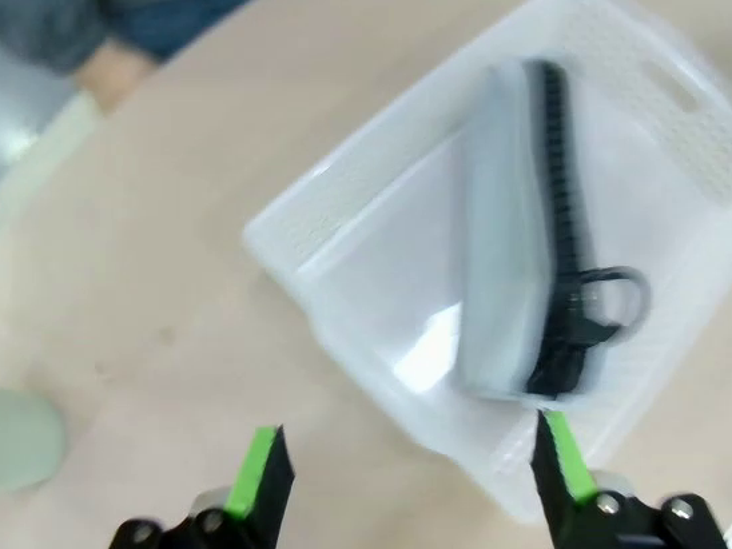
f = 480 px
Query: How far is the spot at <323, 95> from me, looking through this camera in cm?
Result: From where the picture was taken, the spot at <323, 95> is about 35.1 centimetres away.
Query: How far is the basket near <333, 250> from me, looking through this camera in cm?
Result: From where the picture was taken, the basket near <333, 250> is about 31.9 centimetres away.
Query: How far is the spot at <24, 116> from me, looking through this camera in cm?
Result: From where the picture was taken, the spot at <24, 116> is about 136.8 centimetres away.
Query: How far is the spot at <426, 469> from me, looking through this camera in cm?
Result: From where the picture was taken, the spot at <426, 469> is about 28.6 centimetres away.
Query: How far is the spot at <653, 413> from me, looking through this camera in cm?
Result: From where the picture was taken, the spot at <653, 413> is about 28.7 centimetres away.
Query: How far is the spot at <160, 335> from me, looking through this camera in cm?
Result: From where the picture was taken, the spot at <160, 335> is about 31.2 centimetres away.
